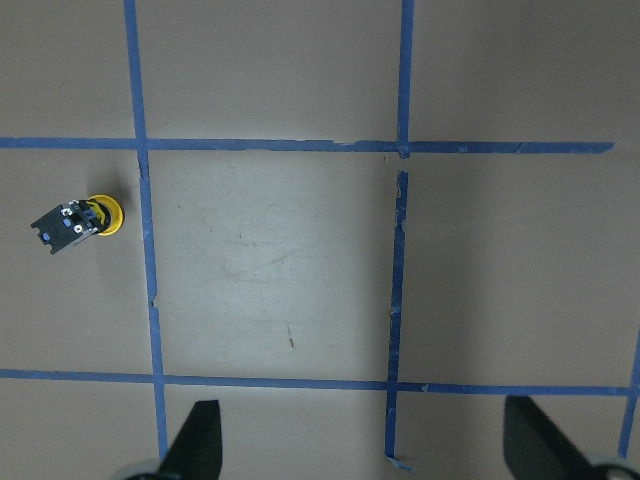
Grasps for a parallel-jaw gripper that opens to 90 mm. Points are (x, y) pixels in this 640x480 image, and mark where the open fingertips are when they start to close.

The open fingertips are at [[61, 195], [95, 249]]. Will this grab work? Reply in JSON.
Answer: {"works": true}

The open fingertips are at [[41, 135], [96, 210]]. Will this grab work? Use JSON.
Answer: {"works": false, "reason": "finger_hits_object"}

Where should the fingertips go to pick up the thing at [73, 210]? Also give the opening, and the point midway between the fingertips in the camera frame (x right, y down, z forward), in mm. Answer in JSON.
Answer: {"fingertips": [[66, 190], [93, 251]], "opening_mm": 56, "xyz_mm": [-209, -15, 397]}

